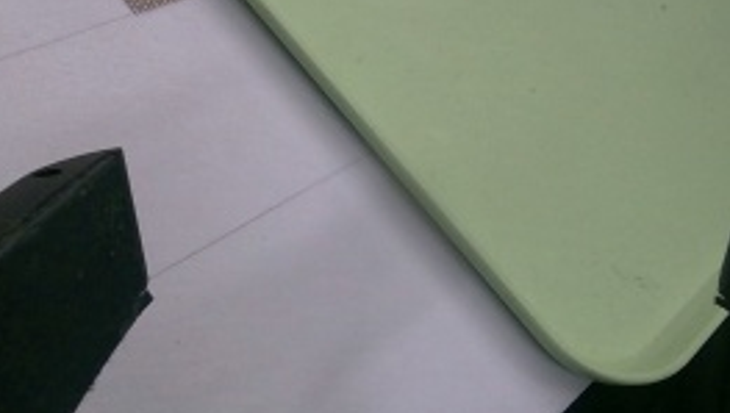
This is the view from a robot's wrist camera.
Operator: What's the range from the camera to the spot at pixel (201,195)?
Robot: 7.5in
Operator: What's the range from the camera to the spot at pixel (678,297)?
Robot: 8.2in
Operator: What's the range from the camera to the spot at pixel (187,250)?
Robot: 7.1in
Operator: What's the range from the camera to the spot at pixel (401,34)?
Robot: 9.5in
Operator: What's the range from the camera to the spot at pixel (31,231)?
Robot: 2.6in
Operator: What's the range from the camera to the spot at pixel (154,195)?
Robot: 7.4in
